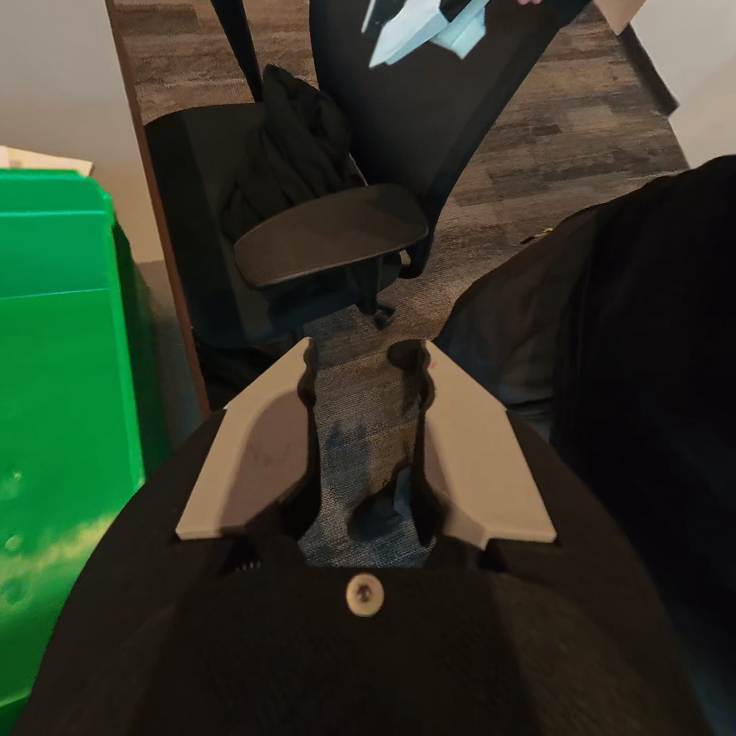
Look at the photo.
How far does the camera sit from the point at 528,689? Round it.
It's about 0.04 m away.
Find the distance between the point at 439,463 and the camera. Round it.
The camera is 0.08 m from the point at 439,463.
Estimate depth: the point at 211,216. Round it.
The point at 211,216 sits about 0.63 m away.
